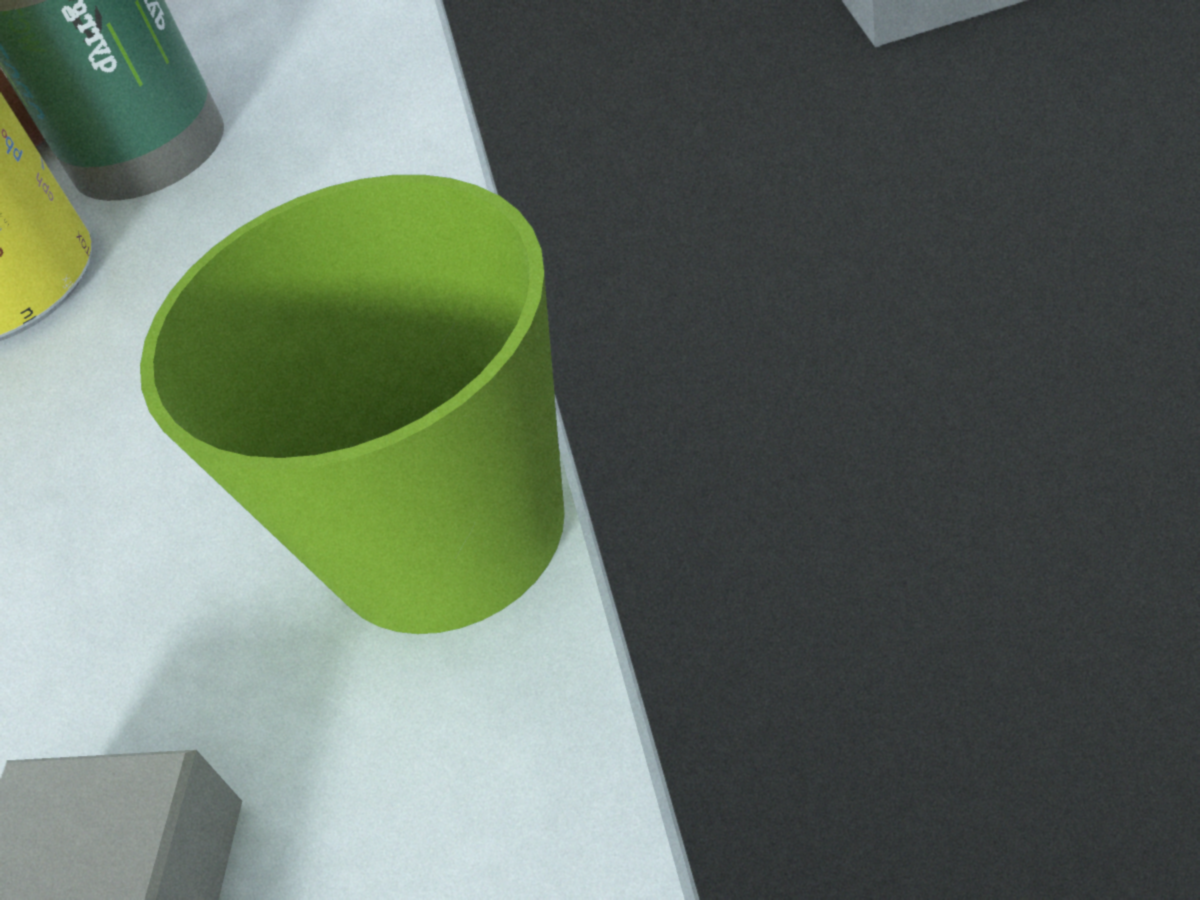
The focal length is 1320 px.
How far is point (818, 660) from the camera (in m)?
1.07
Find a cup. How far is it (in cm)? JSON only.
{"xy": [361, 363], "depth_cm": 33.5}
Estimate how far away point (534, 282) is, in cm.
27.3
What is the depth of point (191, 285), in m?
0.30
